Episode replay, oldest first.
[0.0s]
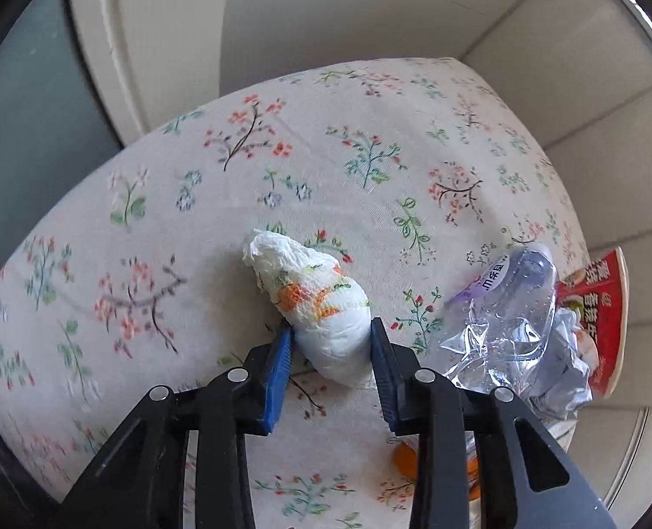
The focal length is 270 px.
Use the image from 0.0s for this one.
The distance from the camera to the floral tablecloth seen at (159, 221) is 0.118 m.
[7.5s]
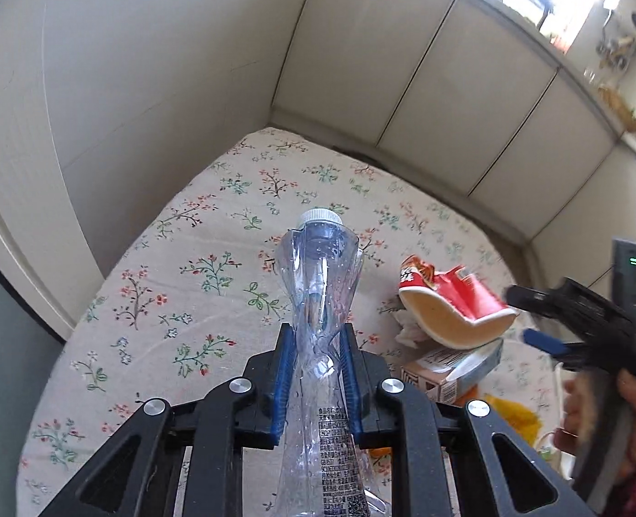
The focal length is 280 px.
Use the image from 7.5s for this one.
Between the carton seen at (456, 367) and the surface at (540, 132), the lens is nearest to the carton seen at (456, 367).
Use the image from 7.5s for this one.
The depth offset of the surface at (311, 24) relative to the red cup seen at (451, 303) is 0.402 m.
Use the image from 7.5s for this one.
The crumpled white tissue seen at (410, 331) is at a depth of 0.265 m.
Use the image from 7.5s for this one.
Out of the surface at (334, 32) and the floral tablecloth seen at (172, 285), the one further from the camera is the surface at (334, 32).
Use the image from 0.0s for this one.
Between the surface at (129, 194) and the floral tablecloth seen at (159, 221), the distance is 0.027 m.
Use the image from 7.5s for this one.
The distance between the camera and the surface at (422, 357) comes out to 0.244 m.
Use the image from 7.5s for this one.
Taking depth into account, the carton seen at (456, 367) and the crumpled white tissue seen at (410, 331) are 0.064 m apart.
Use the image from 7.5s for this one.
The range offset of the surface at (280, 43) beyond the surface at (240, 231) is 0.359 m.
